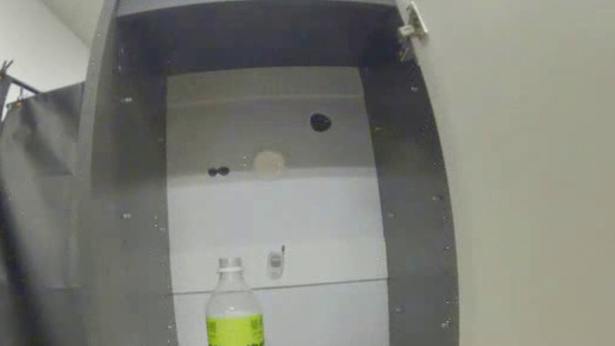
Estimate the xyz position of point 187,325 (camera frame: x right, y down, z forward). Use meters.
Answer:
(-0.200, 0.284, 0.562)

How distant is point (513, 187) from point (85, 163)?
38.5 centimetres

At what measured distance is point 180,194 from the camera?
0.63 meters

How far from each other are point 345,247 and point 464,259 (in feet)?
0.98

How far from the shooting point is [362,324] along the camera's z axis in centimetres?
59.9

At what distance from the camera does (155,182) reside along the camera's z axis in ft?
1.84

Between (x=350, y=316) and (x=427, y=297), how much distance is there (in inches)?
7.42

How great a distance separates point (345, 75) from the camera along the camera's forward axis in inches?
29.24

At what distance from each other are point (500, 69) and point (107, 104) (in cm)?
39.3

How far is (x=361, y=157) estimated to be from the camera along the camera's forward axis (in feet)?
2.27

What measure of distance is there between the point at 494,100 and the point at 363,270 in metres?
0.42

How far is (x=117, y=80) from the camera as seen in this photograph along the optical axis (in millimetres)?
415

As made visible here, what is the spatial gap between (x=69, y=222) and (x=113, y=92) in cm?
74.1

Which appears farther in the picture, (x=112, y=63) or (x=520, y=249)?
(x=112, y=63)

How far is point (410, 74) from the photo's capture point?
1.621ft

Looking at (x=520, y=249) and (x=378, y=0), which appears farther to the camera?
(x=378, y=0)

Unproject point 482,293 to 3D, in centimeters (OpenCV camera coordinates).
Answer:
(17.0, 11.6, 31.8)

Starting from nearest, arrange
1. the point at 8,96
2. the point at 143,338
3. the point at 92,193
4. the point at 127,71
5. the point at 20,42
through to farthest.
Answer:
the point at 92,193
the point at 143,338
the point at 127,71
the point at 8,96
the point at 20,42

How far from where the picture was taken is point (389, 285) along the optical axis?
610 mm

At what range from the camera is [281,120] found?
2.282 ft

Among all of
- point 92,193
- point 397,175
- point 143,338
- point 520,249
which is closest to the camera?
point 520,249

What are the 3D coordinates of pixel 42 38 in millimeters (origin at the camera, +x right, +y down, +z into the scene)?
(-1487, -1067, 1774)

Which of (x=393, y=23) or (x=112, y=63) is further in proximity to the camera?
(x=393, y=23)
